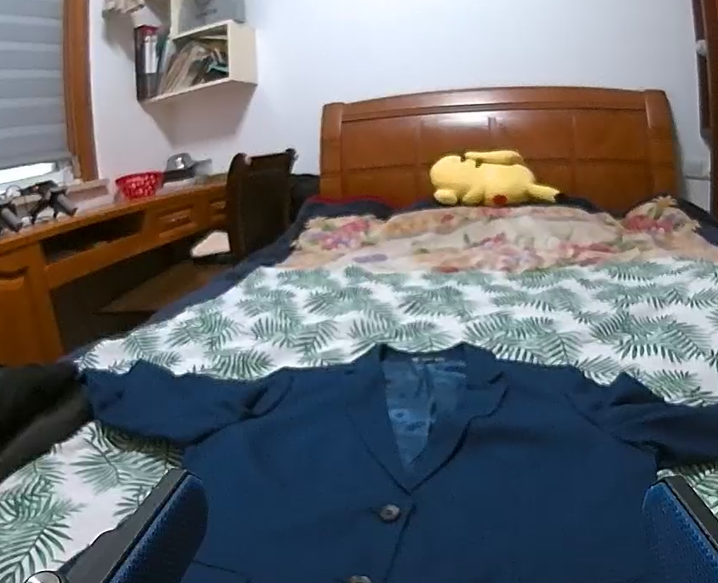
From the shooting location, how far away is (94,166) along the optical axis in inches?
77.24

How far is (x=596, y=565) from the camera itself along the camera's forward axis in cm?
29.6

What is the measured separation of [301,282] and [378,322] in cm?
37.9

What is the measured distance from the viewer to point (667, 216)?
1.505m

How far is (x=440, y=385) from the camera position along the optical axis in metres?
0.651

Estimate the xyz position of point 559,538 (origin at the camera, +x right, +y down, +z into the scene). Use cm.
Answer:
(14.6, 18.5, 34.0)

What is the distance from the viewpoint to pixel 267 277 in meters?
1.316

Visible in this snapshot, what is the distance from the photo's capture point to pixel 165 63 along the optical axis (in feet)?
7.026

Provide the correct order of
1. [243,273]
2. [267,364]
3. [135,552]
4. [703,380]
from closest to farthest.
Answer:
[135,552], [703,380], [267,364], [243,273]

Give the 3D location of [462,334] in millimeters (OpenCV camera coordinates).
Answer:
(163, 69, 821)

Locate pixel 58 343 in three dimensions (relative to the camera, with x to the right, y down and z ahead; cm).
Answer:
(-88.6, 13.5, 135.0)

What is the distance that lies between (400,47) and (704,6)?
1.223 meters

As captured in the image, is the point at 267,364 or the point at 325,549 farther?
the point at 267,364

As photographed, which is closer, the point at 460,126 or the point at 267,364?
the point at 267,364

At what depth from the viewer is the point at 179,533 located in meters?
0.096

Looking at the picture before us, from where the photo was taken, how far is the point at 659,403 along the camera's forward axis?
0.463m

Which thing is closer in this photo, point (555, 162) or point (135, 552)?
point (135, 552)

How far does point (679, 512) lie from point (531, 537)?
1.028ft

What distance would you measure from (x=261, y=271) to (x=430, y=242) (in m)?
0.540

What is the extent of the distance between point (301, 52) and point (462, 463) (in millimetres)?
2114

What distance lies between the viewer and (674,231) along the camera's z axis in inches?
56.15

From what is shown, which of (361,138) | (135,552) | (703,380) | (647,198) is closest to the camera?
(135,552)

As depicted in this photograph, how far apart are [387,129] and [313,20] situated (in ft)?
2.081
